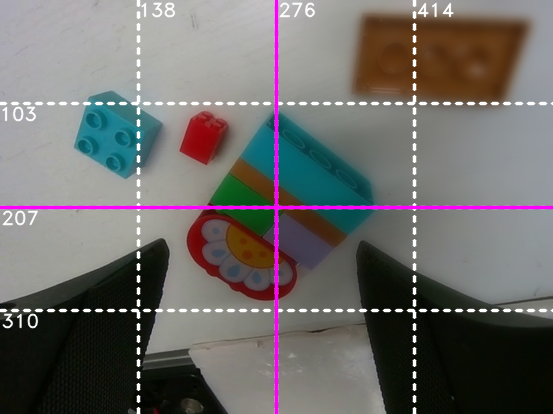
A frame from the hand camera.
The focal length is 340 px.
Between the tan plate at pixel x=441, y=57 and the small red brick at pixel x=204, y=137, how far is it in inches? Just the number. 4.4
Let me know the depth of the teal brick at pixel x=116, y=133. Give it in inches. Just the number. 6.6
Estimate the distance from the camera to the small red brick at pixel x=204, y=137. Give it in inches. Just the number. 6.6
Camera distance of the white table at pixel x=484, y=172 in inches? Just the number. 6.6
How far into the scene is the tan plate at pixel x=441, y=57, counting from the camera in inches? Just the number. 5.6
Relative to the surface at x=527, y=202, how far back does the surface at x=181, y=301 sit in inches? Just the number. 2.9
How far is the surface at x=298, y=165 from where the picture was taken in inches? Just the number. 5.9
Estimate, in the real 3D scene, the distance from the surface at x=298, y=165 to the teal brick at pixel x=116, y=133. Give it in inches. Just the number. 3.6
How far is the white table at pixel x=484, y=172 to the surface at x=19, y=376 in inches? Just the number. 7.6
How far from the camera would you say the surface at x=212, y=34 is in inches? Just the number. 6.2
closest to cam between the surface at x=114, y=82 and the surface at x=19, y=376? surface at x=19, y=376
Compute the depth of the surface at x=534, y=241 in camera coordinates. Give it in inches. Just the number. 7.2
